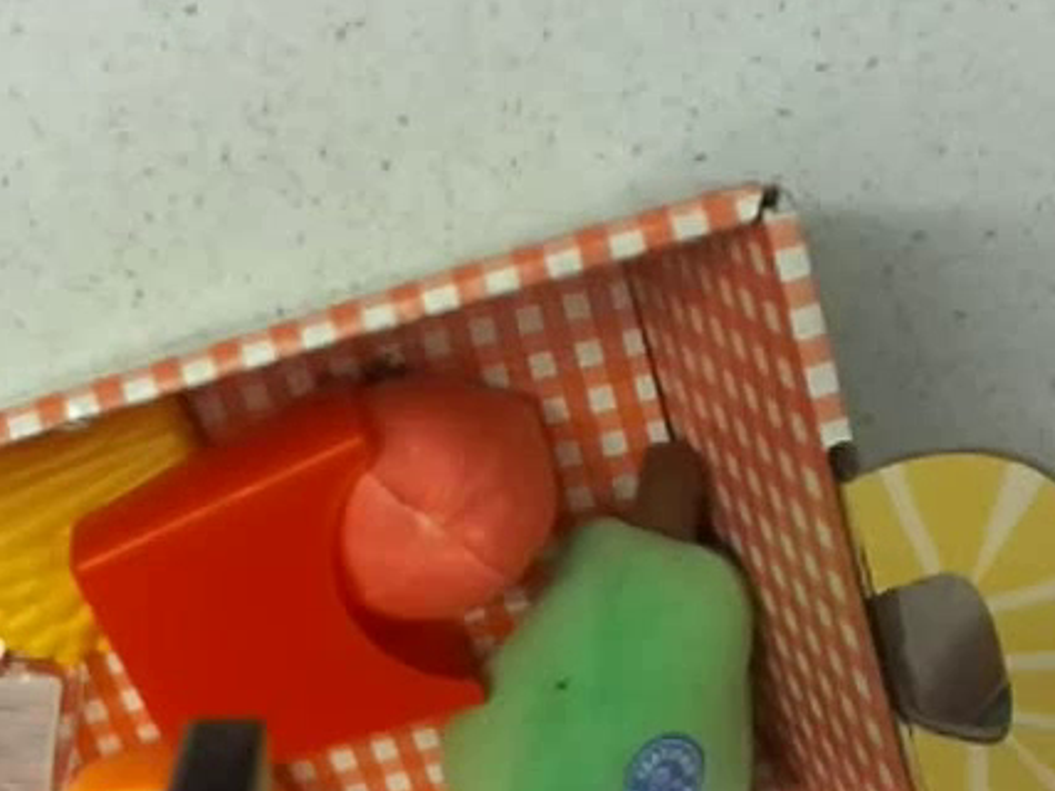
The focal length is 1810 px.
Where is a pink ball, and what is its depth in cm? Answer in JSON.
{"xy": [448, 495], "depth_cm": 36.5}
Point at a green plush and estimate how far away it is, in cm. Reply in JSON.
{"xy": [609, 713], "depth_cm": 38.2}
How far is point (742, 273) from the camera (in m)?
0.320
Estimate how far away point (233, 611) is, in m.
0.381
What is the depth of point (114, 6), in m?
0.381
